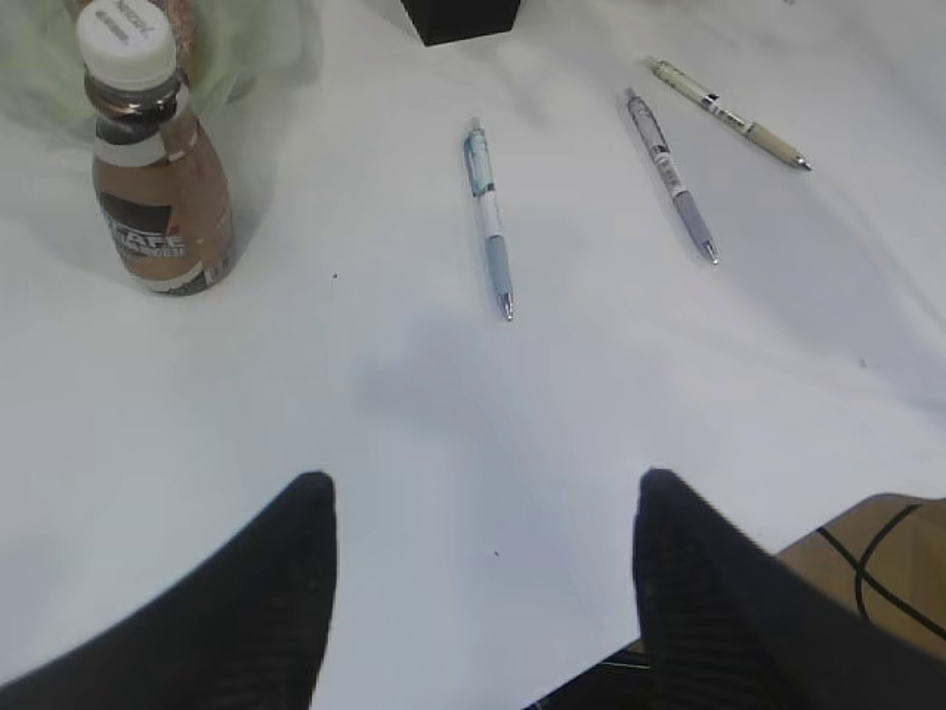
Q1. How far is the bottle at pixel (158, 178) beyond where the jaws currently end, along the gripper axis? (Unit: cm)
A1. 21.0 centimetres

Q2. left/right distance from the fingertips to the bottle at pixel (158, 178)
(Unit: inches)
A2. left 5.4 inches

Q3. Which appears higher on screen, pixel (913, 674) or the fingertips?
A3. the fingertips

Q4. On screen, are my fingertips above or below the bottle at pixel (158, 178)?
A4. below

